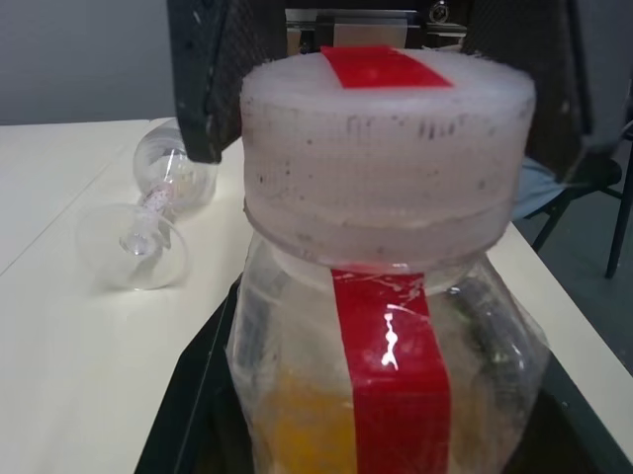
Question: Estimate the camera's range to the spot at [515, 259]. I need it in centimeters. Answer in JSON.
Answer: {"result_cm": 29.9}

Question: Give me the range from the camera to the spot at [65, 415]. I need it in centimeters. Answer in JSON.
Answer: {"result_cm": 19.8}

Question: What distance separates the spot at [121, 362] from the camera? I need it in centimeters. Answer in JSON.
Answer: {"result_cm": 22.2}

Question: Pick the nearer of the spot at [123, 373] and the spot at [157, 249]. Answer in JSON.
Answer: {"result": "spot at [123, 373]"}

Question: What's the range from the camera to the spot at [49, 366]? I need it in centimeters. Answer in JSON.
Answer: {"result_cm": 22.2}

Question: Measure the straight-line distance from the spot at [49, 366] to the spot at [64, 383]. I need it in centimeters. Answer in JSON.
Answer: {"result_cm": 1.9}

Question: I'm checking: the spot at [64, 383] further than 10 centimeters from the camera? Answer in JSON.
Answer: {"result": true}

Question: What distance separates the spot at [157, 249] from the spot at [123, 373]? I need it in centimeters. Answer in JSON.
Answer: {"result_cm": 10.5}

